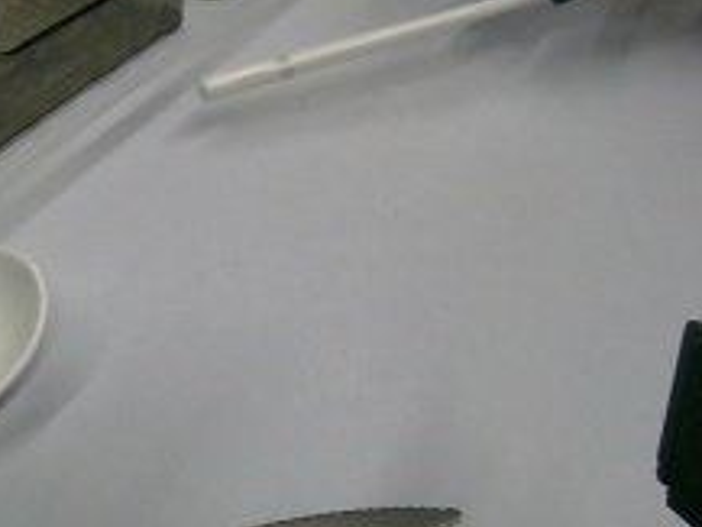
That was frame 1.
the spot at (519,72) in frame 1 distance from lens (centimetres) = 33
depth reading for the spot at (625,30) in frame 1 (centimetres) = 37
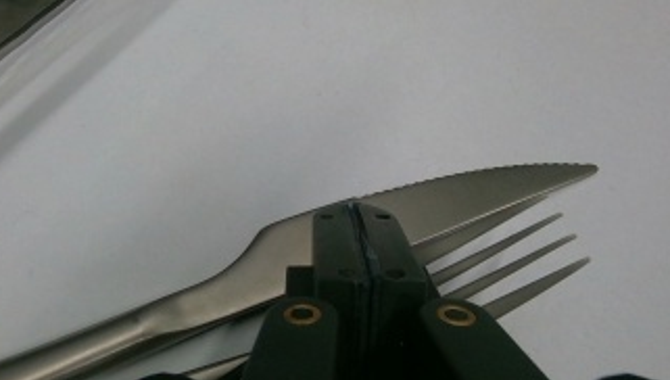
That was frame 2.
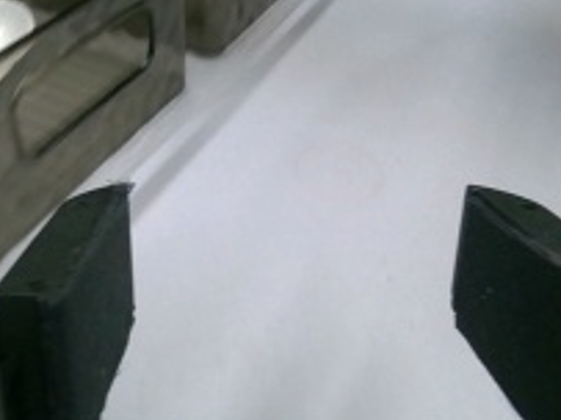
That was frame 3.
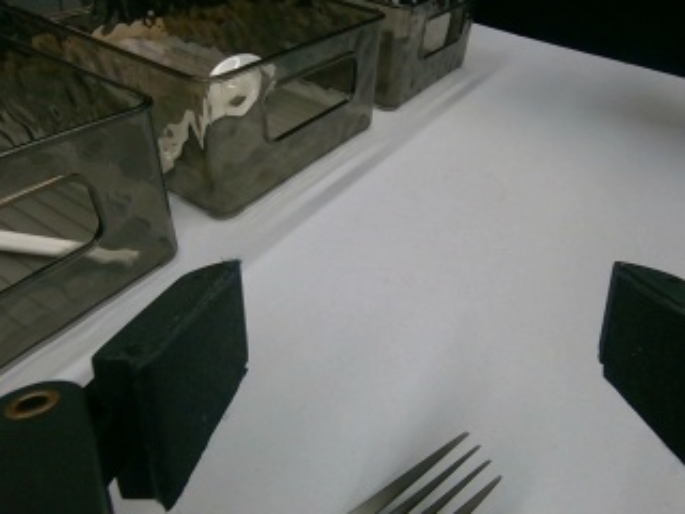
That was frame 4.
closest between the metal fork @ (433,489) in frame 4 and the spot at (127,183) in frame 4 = metal fork @ (433,489) in frame 4
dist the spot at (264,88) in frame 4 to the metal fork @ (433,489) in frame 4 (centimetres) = 19
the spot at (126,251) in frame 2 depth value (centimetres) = 12
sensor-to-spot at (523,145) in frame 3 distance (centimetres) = 30
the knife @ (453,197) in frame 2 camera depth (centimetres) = 13
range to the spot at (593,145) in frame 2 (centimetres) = 14
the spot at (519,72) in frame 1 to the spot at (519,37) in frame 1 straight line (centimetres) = 3
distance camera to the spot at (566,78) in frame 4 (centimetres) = 44
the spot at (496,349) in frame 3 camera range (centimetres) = 8
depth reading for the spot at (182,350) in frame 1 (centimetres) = 19
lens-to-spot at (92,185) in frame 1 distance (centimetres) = 23
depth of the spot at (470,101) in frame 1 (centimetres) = 30
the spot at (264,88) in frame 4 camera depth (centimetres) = 23
